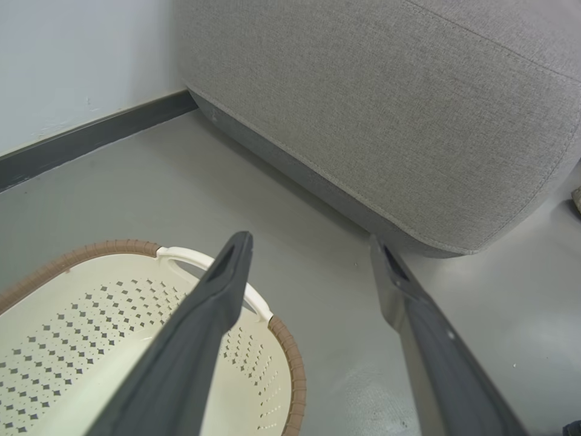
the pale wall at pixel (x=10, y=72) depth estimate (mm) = 389
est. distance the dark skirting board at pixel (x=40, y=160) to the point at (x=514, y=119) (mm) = 637
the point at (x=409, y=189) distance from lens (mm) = 347
